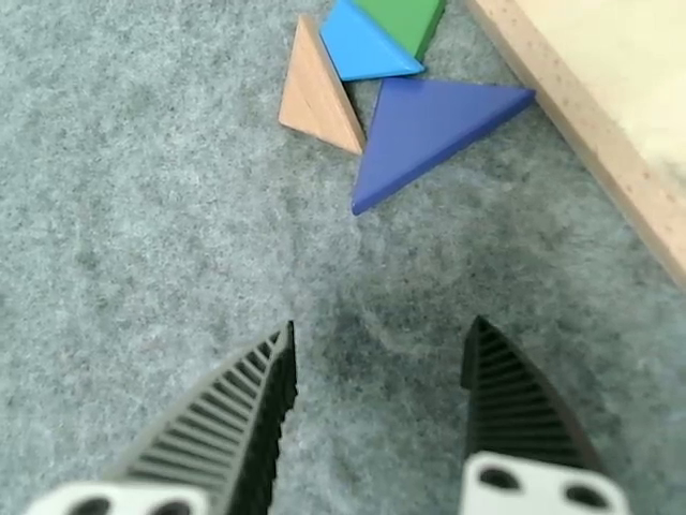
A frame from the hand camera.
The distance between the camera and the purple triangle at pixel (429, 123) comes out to 14.0 centimetres.
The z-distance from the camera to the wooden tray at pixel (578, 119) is 12.7 centimetres.
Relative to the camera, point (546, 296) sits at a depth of 12.5 centimetres.
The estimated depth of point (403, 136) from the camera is 14.1 centimetres.
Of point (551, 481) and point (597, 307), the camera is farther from point (597, 307).
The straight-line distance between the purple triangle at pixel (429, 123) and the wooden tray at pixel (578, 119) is 3.8 centimetres.
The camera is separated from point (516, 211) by 13.2 centimetres.
